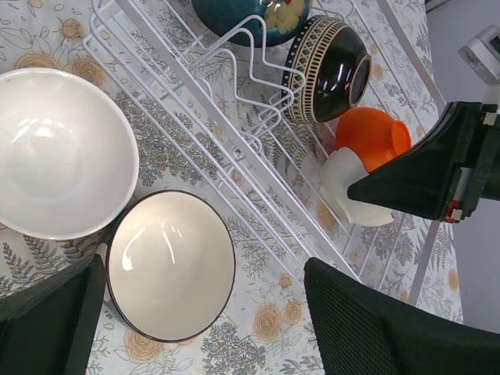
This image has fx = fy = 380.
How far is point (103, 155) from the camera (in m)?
0.29
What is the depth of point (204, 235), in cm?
32.6
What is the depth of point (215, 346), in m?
0.37
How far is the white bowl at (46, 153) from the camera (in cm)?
26.4
